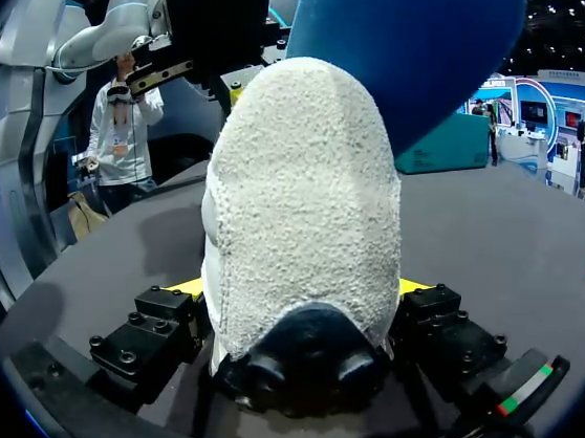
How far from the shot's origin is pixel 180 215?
1.046 ft

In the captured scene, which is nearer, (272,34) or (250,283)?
(250,283)

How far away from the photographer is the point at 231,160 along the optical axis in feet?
0.202

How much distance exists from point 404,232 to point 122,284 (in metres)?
0.288

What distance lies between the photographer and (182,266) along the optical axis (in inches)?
7.52

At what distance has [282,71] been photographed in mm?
60

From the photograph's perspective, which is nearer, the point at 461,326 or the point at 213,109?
the point at 461,326

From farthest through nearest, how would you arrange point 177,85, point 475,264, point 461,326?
1. point 177,85
2. point 475,264
3. point 461,326

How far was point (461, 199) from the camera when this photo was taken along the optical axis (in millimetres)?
265

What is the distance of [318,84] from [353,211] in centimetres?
4.0

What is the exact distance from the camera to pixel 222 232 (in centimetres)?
6.2

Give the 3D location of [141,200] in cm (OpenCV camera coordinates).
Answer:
(-34.8, -3.3, 42.4)

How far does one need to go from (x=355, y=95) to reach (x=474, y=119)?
56.0 cm

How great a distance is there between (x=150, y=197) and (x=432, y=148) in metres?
0.643

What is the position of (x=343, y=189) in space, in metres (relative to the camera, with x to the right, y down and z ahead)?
(0.014, -0.008, 0.060)

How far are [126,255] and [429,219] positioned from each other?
1.191 feet

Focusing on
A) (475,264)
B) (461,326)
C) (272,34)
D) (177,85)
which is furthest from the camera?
(177,85)

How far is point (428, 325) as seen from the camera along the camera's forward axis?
61 millimetres

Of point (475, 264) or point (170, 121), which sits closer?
point (475, 264)

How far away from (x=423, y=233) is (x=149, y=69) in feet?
0.875

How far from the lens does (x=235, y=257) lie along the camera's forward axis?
6.1 centimetres

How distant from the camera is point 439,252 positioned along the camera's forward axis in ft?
0.555

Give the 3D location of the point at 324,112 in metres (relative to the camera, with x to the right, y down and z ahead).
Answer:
(0.009, -0.031, 0.059)
